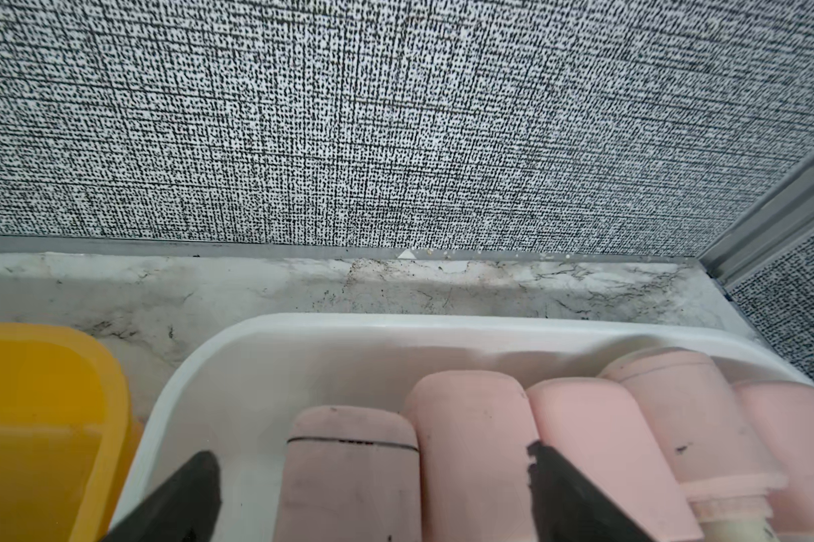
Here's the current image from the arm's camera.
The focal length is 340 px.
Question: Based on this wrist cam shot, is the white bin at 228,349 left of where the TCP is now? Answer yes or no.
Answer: yes

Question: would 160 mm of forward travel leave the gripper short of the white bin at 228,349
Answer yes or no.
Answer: no

